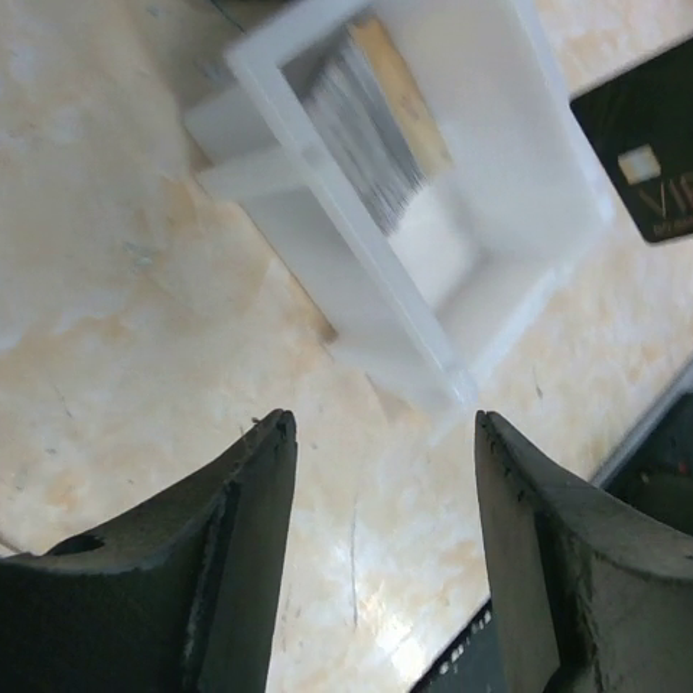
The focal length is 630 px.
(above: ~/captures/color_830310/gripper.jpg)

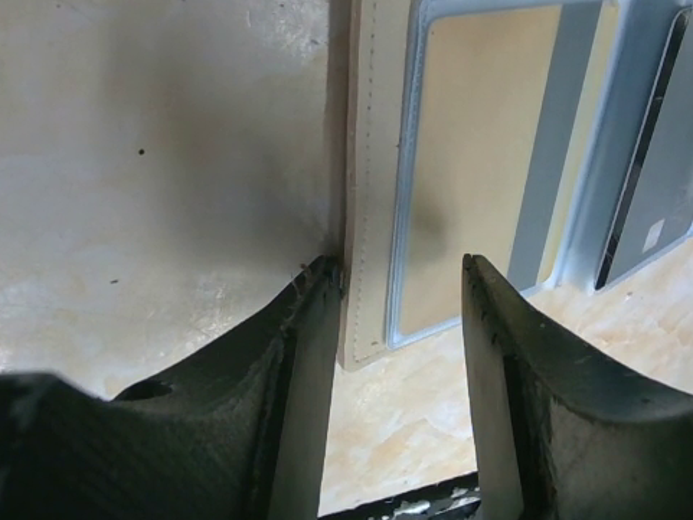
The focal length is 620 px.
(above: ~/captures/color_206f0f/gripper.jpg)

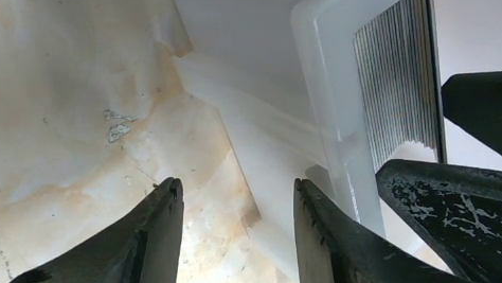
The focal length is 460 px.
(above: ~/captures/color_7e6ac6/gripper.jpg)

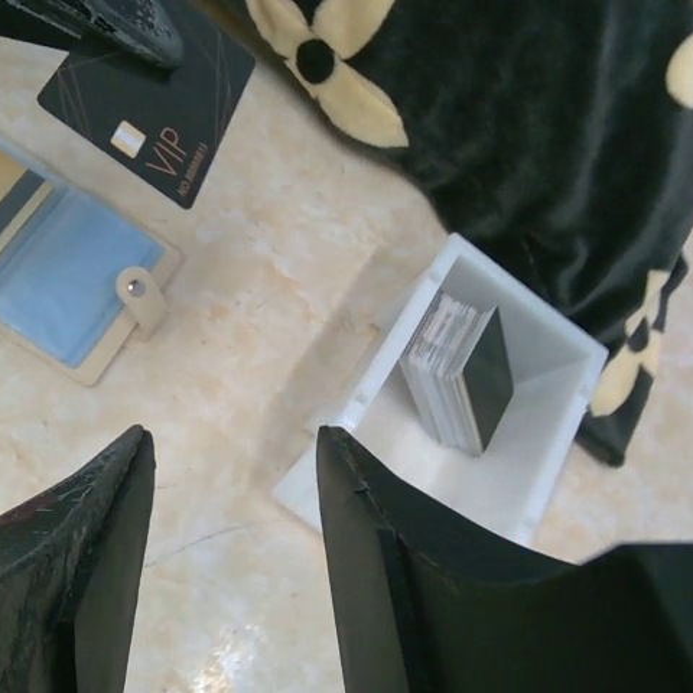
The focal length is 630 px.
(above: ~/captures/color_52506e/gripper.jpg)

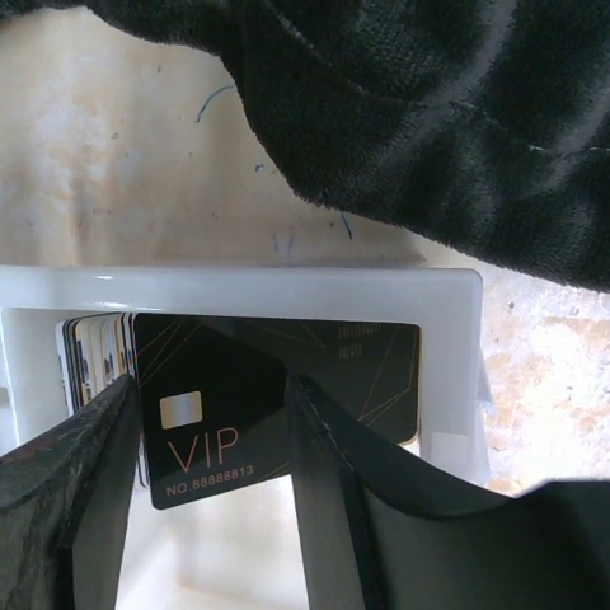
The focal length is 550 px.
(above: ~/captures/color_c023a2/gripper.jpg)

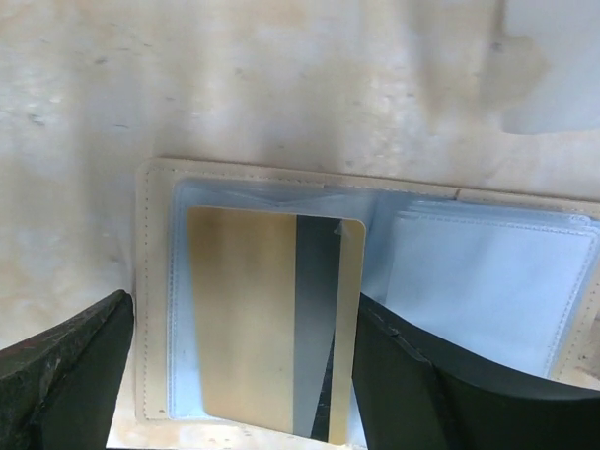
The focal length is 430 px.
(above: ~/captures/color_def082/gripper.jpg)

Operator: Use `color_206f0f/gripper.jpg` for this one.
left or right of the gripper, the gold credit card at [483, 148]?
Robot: right
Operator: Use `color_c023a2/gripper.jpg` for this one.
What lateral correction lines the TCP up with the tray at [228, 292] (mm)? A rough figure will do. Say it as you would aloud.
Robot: three millimetres to the right
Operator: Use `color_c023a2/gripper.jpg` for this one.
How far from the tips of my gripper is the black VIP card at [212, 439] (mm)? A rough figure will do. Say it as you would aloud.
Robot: fifteen millimetres
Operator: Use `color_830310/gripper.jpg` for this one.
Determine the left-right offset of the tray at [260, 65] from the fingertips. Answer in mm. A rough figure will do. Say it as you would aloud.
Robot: thirty-four millimetres to the left
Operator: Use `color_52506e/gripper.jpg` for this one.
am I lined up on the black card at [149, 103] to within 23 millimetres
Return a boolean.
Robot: false
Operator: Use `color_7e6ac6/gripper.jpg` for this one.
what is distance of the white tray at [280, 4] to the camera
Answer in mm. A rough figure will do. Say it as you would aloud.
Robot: one hundred two millimetres
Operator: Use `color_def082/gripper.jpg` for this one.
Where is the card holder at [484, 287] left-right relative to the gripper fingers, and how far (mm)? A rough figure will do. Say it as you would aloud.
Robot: eighty-seven millimetres to the right
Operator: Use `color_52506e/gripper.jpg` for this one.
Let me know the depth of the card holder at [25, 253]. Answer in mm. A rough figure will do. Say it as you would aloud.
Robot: three hundred seventy-six millimetres
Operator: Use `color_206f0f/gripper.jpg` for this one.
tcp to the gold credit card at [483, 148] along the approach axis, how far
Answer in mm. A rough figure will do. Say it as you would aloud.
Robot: twenty-two millimetres
